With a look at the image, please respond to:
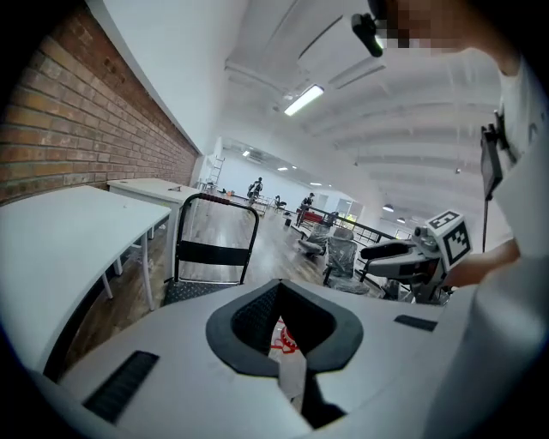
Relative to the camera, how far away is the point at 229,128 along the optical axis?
114.95 inches

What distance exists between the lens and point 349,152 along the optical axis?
4.230 meters

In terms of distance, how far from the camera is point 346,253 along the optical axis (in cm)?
173.1

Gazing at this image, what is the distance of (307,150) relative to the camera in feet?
12.933

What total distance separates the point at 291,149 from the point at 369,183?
14.308 feet

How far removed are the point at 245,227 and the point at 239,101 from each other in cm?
341.8

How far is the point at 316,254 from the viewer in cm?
232.3

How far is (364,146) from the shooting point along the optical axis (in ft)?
11.503

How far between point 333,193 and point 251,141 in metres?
3.798

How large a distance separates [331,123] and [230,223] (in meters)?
3.812

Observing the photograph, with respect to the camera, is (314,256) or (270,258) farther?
(314,256)

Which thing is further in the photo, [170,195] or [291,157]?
[291,157]

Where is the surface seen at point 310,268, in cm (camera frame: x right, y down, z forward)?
(58.2, 86.2, 205.3)

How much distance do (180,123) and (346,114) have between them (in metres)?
3.384

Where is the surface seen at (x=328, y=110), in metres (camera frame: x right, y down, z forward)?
(1.290, -2.648, 2.498)

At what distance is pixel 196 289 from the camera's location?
0.764 m

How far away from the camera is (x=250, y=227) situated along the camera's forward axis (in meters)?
3.193

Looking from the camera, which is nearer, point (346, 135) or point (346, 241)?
point (346, 241)

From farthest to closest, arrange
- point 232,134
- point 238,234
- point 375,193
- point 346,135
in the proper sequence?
point 375,193 → point 346,135 → point 232,134 → point 238,234

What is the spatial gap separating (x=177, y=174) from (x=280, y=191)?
4162 mm

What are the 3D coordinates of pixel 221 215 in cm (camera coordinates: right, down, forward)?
(-147.6, -5.8, 334.0)

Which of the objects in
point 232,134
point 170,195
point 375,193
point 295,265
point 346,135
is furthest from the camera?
point 375,193

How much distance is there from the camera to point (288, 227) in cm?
457.8
